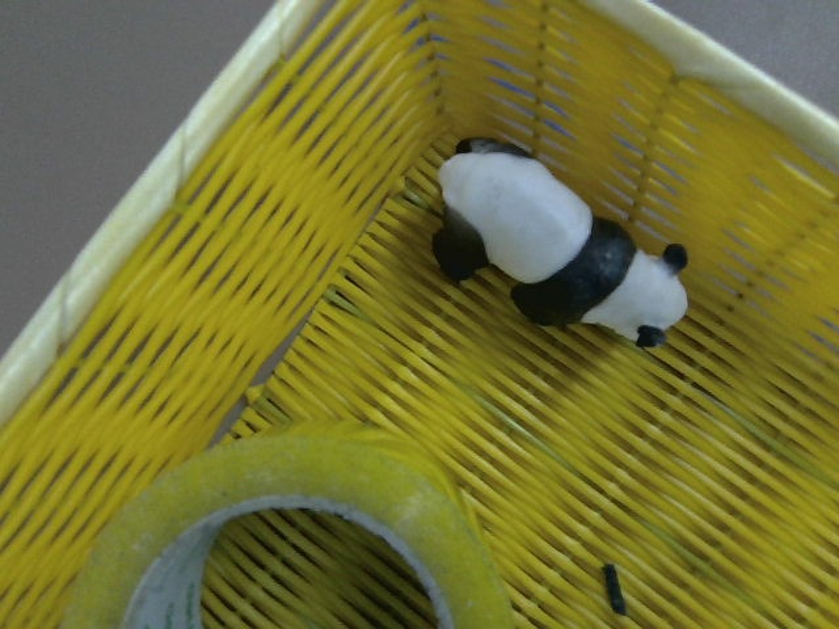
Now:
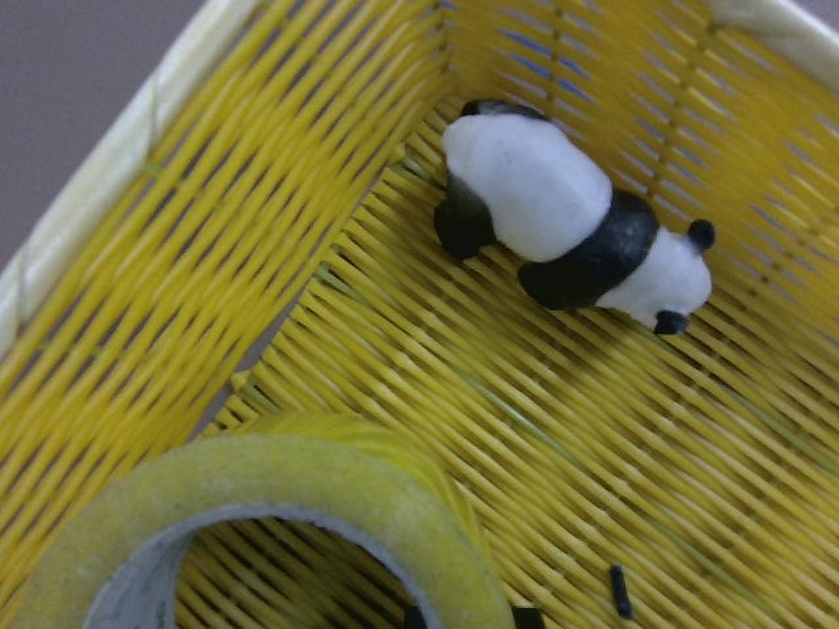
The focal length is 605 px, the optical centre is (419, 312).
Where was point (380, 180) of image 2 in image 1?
[383, 210]
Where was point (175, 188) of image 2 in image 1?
[198, 222]
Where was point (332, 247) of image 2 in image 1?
[339, 270]
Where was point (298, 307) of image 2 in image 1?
[308, 326]
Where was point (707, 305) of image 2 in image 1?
[687, 320]
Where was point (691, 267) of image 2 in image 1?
[667, 286]
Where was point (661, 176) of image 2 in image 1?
[640, 203]
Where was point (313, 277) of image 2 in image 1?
[322, 298]
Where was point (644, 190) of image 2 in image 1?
[625, 216]
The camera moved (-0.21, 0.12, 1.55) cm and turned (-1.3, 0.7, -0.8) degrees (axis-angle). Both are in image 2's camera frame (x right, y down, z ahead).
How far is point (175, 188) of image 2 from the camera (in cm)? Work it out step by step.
Match in image 1: (198, 222)
Lens distortion: small
Corrected for the turn = (198, 222) rotated by (1.3, -0.7, 0.8) degrees = (190, 204)
Shift in y = 204 − 188 = 16 px
Pixels from centre = 204 − 312 = -108 px
Depth = (focal length × move down − pixels from centre × move ahead) / shift = (605 × 0.12 − (-108) × 1.55) / 16 = (72.6 − (-167.4)) / 16 = 240 / 16 = 15.0 cm
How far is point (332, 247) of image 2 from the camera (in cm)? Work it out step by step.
Match in image 1: (339, 270)
Lens distortion: small
Corrected for the turn = (339, 270) rotated by (1.3, -0.7, 0.8) degrees = (332, 255)
Shift in y = 255 − 247 = 8 px, too small to triangulate
Estimated depth ≈ 19.3 cm
